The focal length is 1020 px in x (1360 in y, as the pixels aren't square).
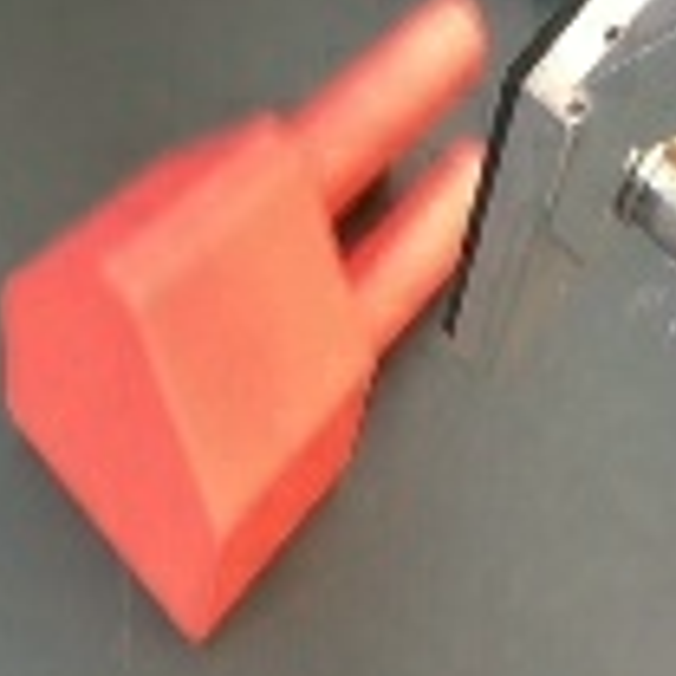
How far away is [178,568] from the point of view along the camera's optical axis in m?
0.168

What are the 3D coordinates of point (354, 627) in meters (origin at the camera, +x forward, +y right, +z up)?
(0.187, 0.002, -0.039)

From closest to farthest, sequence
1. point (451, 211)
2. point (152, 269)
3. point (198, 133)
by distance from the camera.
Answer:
point (152, 269) < point (451, 211) < point (198, 133)

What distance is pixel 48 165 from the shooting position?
0.742ft

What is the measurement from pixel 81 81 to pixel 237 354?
0.105 m

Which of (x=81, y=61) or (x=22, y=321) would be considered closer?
(x=22, y=321)

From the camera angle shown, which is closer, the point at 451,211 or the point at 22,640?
the point at 22,640

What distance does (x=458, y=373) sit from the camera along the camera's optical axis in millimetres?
218

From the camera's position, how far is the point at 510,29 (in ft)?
0.896

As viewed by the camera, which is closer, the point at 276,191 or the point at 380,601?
the point at 276,191

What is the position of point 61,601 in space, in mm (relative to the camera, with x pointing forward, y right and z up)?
(180, -50, -35)

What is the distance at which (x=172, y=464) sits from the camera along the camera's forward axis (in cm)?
15.6

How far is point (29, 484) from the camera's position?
0.189m

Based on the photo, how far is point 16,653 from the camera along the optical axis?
174mm

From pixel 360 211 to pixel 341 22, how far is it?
0.050m

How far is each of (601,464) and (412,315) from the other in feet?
0.143

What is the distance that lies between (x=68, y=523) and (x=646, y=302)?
131 millimetres

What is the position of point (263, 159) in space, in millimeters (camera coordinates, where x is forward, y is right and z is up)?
(168, -13, 22)

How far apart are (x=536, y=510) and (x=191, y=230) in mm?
86

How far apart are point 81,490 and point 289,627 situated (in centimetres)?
4.2

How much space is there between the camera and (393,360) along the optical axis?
0.710ft

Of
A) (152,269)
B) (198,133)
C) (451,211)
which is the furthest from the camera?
(198,133)

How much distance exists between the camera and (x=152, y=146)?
0.234 m
